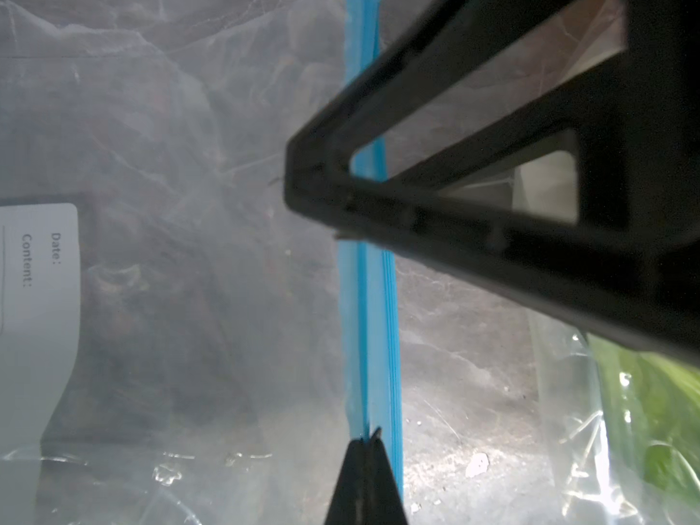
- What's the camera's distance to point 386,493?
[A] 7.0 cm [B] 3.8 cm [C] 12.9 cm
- [A]
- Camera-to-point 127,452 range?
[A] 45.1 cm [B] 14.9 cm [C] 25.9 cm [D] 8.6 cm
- [B]
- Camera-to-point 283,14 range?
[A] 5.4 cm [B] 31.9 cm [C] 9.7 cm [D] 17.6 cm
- [D]
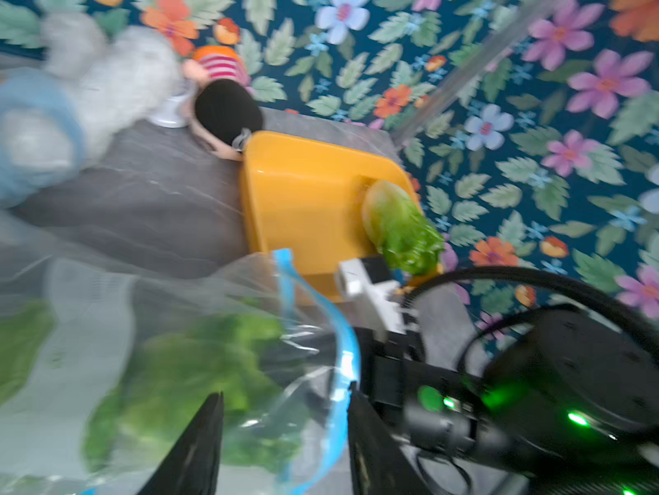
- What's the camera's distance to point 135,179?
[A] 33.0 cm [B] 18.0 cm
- [A]
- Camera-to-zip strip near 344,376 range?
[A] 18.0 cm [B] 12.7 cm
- [A]
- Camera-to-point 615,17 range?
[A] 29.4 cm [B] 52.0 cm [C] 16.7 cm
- [B]
